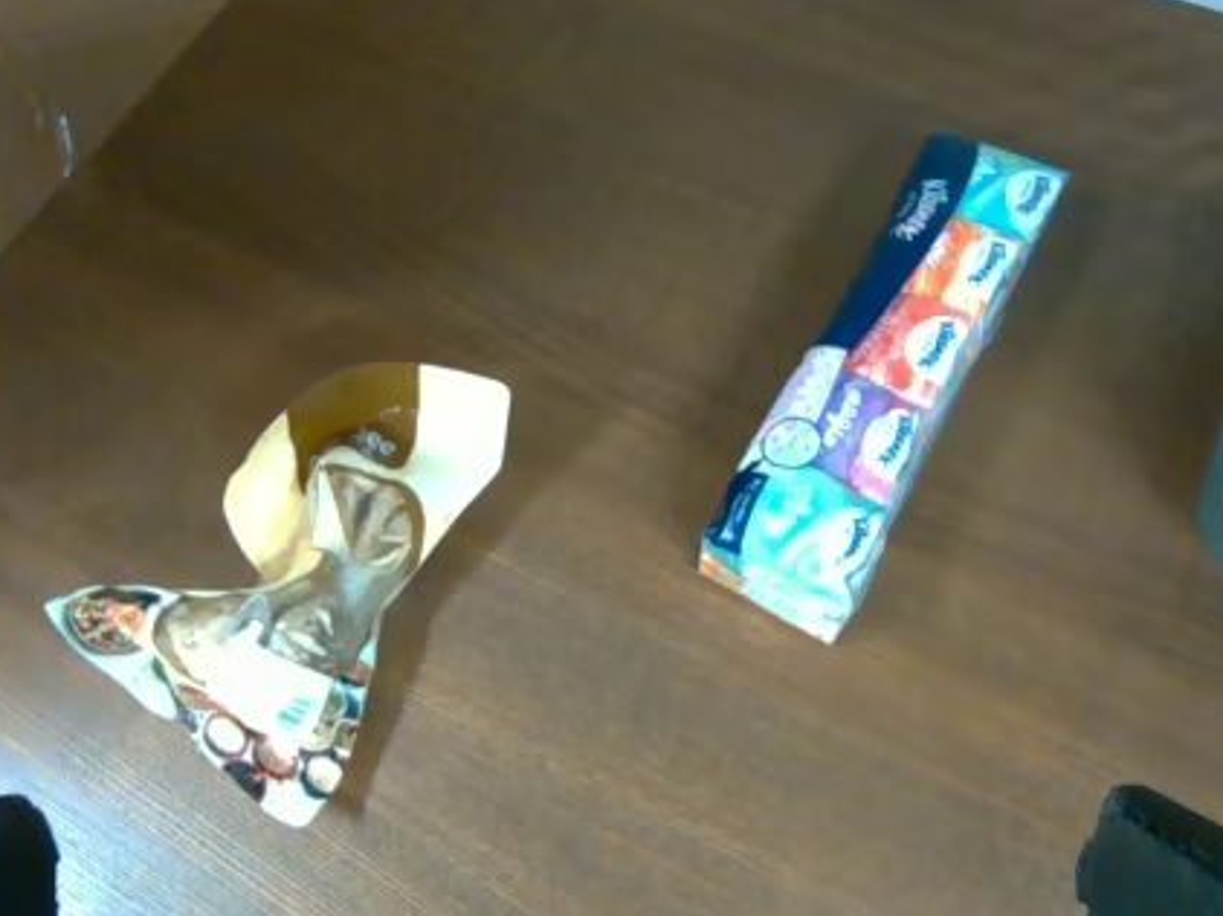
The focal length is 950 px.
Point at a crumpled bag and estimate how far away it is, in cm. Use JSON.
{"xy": [320, 604], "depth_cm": 42.3}
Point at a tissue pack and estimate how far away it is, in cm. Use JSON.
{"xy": [888, 384], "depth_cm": 42.8}
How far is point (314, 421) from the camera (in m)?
0.43
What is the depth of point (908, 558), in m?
0.46
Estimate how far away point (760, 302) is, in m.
0.52
